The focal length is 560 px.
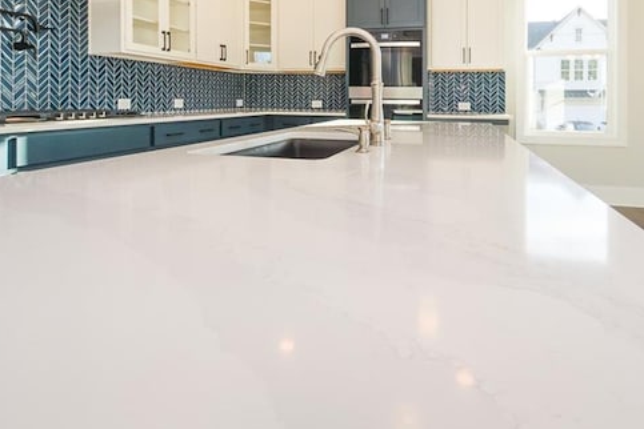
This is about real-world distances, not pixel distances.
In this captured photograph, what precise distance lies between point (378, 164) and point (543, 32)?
15.7 feet

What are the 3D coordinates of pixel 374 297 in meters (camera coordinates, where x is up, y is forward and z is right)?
(-0.06, 0.44, 0.04)

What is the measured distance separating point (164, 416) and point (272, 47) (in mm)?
5583

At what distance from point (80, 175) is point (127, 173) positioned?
0.27ft

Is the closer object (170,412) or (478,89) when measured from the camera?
(170,412)

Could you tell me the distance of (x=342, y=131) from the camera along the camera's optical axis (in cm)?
223

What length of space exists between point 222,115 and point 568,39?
335 cm

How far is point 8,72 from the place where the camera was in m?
3.34

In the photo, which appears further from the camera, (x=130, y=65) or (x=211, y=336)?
(x=130, y=65)

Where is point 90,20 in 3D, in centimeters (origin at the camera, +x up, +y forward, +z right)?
(131, 385, -157)

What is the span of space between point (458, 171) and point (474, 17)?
4264mm

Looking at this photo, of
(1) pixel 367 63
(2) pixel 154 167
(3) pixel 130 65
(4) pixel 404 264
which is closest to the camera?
(4) pixel 404 264

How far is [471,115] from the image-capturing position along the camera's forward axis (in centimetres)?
511

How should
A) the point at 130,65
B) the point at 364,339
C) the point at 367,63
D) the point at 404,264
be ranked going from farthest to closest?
1. the point at 367,63
2. the point at 130,65
3. the point at 404,264
4. the point at 364,339

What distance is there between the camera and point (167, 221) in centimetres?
70

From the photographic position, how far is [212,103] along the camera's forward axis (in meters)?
5.61

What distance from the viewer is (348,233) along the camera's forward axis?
25.1 inches

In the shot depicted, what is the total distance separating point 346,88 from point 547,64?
1.96 metres

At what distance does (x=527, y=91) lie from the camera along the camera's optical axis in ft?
17.5

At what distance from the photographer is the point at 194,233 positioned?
0.64 meters

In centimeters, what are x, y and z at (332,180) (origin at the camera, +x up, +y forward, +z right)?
(6, 102, 2)

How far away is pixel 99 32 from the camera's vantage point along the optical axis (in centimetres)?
384

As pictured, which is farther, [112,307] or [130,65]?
[130,65]
